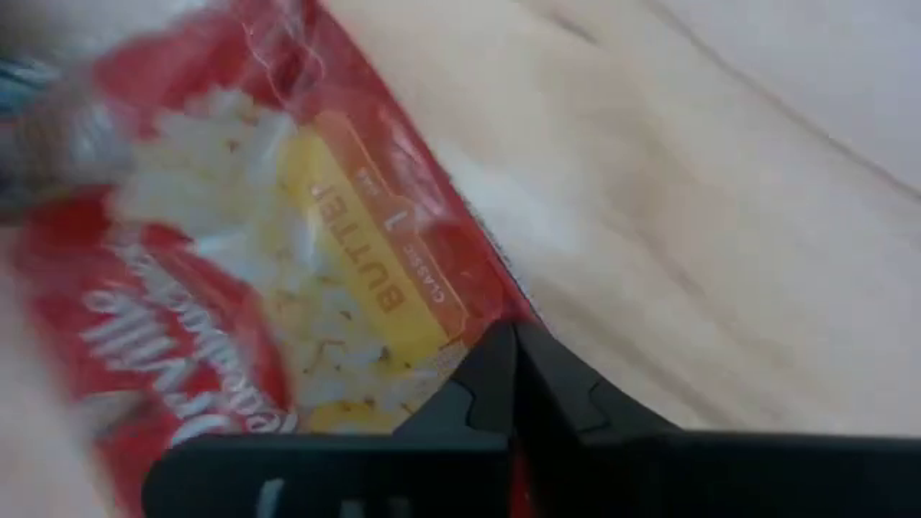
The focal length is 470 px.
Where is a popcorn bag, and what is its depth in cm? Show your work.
Location: (269, 287)
Edge pixels: (58, 356), (420, 140)
Span in pixels = √((420 − 58)² + (356 − 140)²) = 422 px
Real span ≈ 11.6 cm
Distance from the camera = focal length × real span / span in pixels = 470 × 11.6 / 422 = 12.9 cm
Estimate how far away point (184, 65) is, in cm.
13.1
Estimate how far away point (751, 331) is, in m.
0.11
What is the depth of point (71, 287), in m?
0.13
